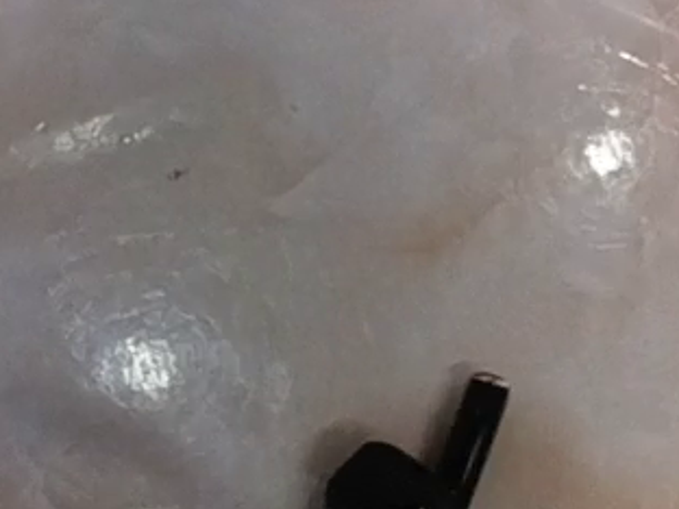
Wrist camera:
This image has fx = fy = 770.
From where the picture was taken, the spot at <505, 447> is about 10.8 cm away.
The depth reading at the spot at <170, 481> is 10.3 cm.
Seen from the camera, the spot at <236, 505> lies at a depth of 10.3 cm.
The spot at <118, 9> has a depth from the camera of 12.2 cm.
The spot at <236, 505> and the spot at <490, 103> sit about 7.4 cm from each other.
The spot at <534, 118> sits 12.2 cm from the camera.
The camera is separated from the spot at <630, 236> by 11.8 cm.
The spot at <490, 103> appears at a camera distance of 12.2 cm.
